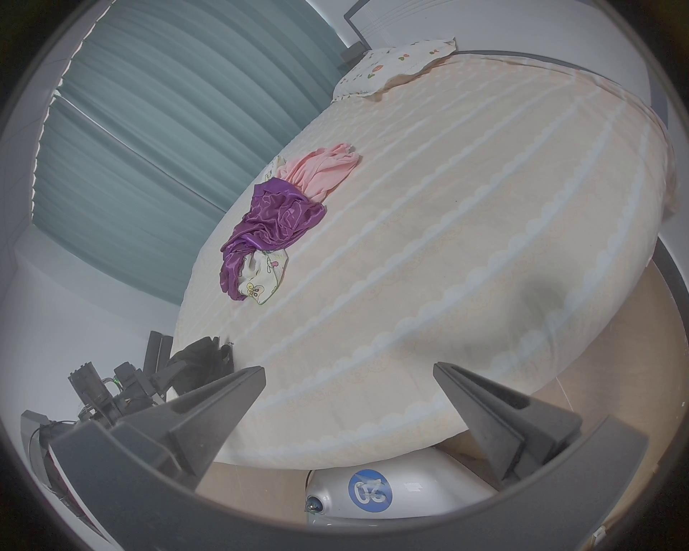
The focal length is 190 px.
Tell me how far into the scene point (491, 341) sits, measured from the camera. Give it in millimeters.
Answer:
128 mm
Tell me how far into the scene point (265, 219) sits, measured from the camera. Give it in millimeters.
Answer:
385 mm
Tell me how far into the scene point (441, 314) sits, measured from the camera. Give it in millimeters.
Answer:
163 mm
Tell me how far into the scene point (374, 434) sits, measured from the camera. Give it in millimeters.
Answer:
150 mm
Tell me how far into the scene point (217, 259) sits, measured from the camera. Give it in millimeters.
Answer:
773 mm
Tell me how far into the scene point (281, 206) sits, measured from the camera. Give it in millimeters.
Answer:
382 mm
